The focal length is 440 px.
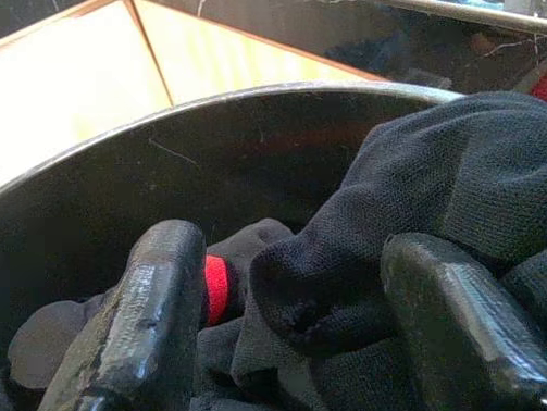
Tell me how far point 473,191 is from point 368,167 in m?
0.04

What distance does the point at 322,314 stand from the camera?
118mm

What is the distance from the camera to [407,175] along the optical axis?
11.4 cm

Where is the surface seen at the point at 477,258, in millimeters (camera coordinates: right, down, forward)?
(39, 10, 87)

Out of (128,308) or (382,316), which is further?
(382,316)

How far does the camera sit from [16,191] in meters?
0.22

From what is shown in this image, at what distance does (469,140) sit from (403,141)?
0.66 inches

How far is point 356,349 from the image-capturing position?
0.352ft

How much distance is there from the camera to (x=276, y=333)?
12.2 centimetres

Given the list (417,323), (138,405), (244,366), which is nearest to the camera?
(138,405)

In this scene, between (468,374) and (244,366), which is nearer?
(468,374)

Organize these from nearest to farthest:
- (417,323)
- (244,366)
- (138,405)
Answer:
(138,405) < (417,323) < (244,366)

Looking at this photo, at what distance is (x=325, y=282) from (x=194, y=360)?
0.152 feet

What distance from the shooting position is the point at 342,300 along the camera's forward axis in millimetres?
118

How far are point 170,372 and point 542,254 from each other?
2.55 inches

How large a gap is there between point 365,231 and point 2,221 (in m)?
0.19

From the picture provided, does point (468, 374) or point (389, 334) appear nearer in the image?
point (468, 374)

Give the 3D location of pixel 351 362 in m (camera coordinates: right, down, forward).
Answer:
(0.018, 0.037, 0.105)

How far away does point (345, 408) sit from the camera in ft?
0.35

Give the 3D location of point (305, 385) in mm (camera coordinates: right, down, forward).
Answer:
(8, 47, 116)

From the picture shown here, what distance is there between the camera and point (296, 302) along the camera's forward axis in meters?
0.12

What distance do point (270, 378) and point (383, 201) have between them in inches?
2.31

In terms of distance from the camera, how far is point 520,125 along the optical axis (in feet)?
0.32
